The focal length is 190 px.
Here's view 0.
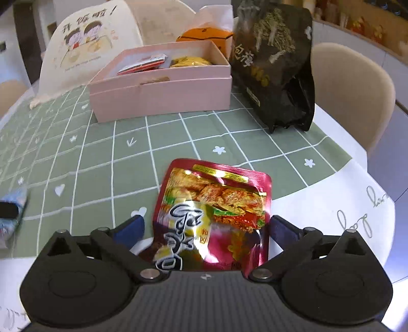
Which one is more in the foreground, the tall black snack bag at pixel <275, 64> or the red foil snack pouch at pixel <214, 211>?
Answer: In the depth comparison of the tall black snack bag at pixel <275, 64> and the red foil snack pouch at pixel <214, 211>, the closer one is the red foil snack pouch.
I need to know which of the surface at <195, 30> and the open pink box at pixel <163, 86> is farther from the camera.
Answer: Looking at the surface at <195, 30> and the open pink box at pixel <163, 86>, the one further back is the surface at <195, 30>.
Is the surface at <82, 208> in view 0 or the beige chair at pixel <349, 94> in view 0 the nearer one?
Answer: Comparing the surface at <82, 208> in view 0 and the beige chair at pixel <349, 94> in view 0, the smaller distance from the camera belongs to the surface at <82, 208> in view 0.
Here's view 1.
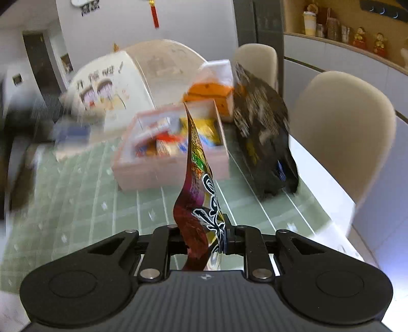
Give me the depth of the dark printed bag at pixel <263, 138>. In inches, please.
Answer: The distance between the lens and the dark printed bag at pixel <263, 138> is 10.0 in.
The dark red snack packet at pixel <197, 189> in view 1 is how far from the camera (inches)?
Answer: Looking through the camera, the dark red snack packet at pixel <197, 189> in view 1 is about 3.7 in away.
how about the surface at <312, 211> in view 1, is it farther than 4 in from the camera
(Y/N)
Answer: Y
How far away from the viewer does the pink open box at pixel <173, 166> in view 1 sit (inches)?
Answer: Relative to the camera, the pink open box at pixel <173, 166> in view 1 sits at a depth of 11.7 in.
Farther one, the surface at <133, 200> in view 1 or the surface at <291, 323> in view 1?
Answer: Seen from the camera, of the surface at <133, 200> in view 1 and the surface at <291, 323> in view 1 the further one is the surface at <133, 200> in view 1.
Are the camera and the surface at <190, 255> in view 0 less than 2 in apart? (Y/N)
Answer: N
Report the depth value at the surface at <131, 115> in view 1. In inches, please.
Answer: The camera depth at the surface at <131, 115> in view 1 is 18.2 in.
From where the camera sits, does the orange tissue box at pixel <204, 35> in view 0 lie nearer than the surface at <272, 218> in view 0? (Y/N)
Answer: N
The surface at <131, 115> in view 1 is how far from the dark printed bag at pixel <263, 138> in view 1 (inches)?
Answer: The dark printed bag at pixel <263, 138> in view 1 and the surface at <131, 115> in view 1 sit about 14.3 in from each other.
